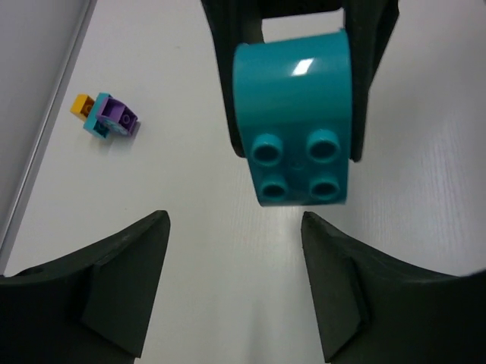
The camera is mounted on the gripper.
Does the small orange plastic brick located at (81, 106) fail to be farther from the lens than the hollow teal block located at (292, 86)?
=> no
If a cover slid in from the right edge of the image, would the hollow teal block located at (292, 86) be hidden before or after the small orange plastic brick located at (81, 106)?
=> before
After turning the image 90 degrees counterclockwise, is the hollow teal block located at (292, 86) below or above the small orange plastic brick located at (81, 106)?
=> above
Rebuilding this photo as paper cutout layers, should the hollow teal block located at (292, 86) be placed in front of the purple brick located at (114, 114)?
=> yes
